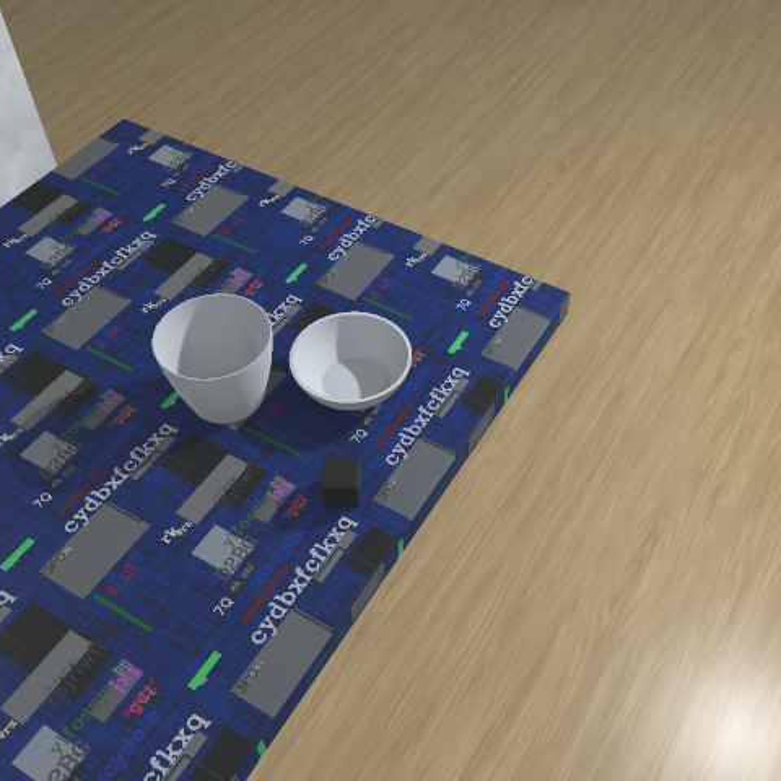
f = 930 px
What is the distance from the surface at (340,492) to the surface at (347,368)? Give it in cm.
Approximately 13.6 cm.
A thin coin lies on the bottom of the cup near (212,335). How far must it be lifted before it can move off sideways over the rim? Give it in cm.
Approximately 7.0 cm.
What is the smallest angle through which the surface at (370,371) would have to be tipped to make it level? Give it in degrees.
Approximately 1 deg.
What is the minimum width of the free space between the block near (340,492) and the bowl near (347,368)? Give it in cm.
Approximately 4.7 cm.
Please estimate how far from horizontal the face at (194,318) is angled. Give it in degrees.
Approximately 81 deg.
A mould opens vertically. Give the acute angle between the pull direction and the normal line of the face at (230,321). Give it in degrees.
Approximately 79 deg.
